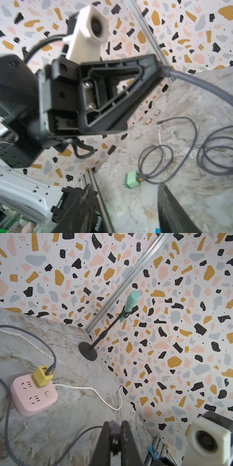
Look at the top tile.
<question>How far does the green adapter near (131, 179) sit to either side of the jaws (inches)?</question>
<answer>0.7 in right</answer>
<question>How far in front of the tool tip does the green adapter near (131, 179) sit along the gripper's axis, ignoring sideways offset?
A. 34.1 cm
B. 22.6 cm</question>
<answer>B</answer>
